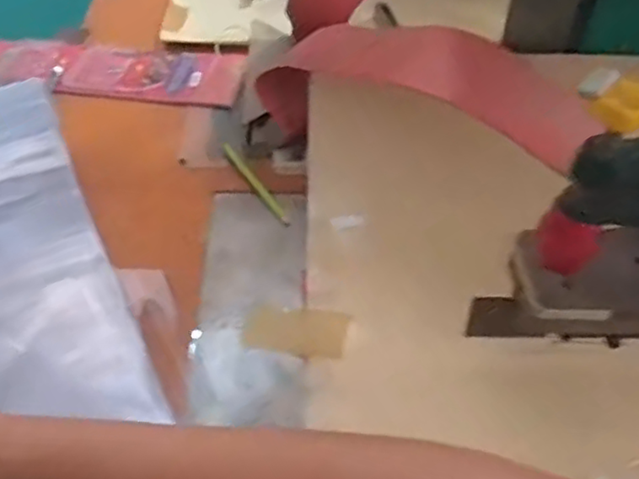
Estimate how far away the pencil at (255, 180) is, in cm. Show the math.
Opposite edges: (223, 144), (288, 226)
Physical size across the line of sight: about 10.6 cm
Apparent size = sqrt((288 - 223)^2 + (226 - 144)^2) = 105 px
Focal length: about 660 px
Depth = focal length * physical size / apparent size = 660 * 10.6 / 105 = 66.6 cm
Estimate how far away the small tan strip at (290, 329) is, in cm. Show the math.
Opposite edges: (242, 327), (347, 338)
Physical size across the line of sight: about 8.7 cm
Apparent size = sqrt((347 - 242)^2 + (338 - 327)^2) = 106 px
Depth = focal length * physical size / apparent size = 660 * 8.7 / 106 = 54.2 cm
